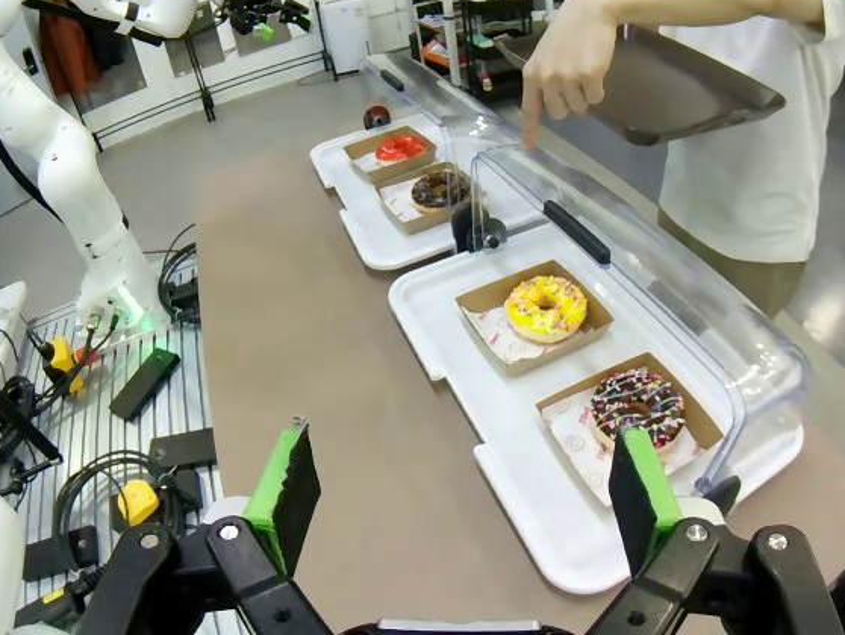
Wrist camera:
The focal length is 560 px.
<question>The yellow donut @ (545, 308) width? Reply in plain English.</question>
<answer>9.1 centimeters wide.</answer>
